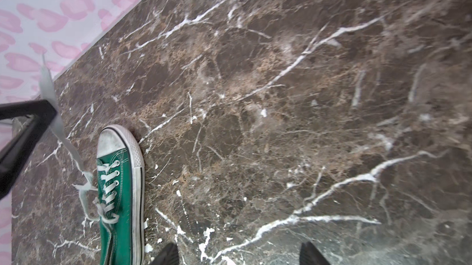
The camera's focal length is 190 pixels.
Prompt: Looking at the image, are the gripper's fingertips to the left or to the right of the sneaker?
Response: Right

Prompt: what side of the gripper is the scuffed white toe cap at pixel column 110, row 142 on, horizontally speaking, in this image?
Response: Left

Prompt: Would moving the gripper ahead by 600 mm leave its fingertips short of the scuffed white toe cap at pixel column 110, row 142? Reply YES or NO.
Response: NO

